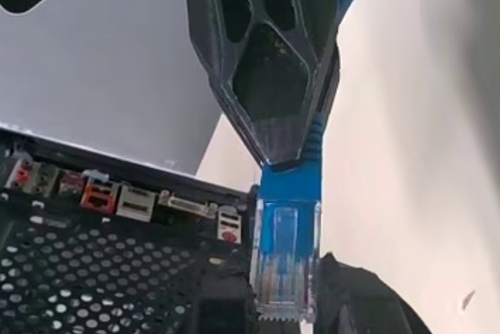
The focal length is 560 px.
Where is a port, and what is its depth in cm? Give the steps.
Pixel: (135, 202)
Opposite edges: (118, 199), (152, 208)
Apparent size = sqrt((152 - 118)^2 + (208 - 199)^2) = 35 px
Real size: about 2.0 cm
Depth = focal length * real size / apparent size = 560 * 2.0 / 35 = 32.0 cm
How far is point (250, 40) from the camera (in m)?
0.096
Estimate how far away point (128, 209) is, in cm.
31.8
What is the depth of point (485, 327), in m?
0.159
